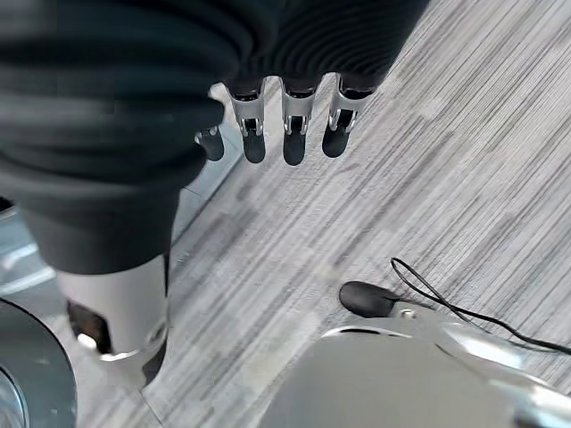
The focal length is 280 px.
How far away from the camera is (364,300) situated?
549mm

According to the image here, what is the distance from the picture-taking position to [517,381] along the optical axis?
0.559 ft

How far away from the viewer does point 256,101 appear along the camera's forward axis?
0.13 metres

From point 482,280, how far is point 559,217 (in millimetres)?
181

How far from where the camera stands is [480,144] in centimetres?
56.1

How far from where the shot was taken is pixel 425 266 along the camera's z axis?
21.80 inches

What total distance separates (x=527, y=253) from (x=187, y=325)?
0.71 m

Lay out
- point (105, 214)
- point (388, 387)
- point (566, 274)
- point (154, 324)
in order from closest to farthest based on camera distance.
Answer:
1. point (105, 214)
2. point (154, 324)
3. point (388, 387)
4. point (566, 274)

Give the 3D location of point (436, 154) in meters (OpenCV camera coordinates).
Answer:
(0.338, -0.149, 0.578)

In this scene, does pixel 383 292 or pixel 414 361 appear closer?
pixel 414 361

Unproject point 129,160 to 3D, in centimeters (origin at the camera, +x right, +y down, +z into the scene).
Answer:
(-2.4, -1.2, 4.9)

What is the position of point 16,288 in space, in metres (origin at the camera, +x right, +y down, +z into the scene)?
(-0.377, 0.091, 0.417)

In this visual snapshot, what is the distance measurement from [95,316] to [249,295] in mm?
583

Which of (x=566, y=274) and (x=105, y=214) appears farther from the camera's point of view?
(x=566, y=274)

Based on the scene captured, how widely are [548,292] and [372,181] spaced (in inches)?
14.45

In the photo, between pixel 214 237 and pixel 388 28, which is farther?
pixel 214 237

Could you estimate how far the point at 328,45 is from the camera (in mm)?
68

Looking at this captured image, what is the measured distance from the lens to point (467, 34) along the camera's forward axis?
1.952ft

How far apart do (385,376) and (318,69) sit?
0.587ft

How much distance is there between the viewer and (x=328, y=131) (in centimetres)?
16.6

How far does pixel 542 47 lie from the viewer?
55.3 cm

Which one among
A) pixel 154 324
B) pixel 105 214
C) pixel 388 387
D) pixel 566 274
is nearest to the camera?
pixel 105 214

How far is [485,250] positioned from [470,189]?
4.74 inches
